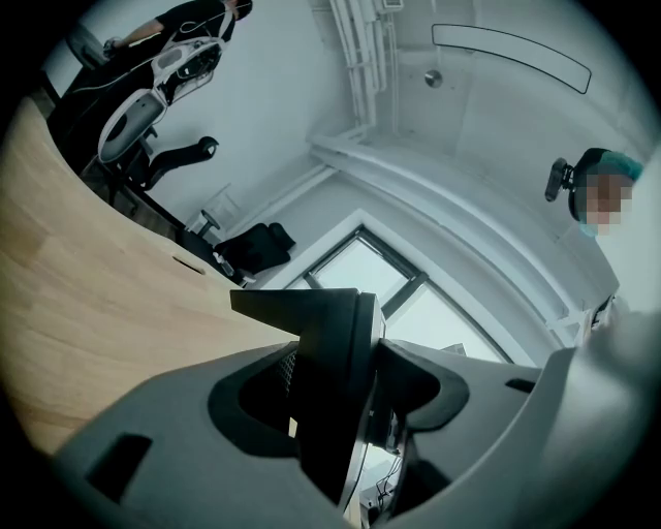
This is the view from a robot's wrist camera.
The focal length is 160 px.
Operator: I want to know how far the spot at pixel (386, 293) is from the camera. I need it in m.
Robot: 1.50
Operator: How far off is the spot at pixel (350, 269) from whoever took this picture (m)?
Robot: 1.72
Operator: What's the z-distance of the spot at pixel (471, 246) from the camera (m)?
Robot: 1.04
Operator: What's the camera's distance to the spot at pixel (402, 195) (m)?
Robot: 1.27
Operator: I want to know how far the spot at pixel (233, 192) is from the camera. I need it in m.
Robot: 1.61
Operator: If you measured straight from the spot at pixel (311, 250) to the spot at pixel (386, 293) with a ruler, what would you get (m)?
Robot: 0.88
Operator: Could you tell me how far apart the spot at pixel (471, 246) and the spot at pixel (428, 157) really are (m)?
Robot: 1.35
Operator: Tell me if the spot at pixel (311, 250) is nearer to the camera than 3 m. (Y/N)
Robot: Y
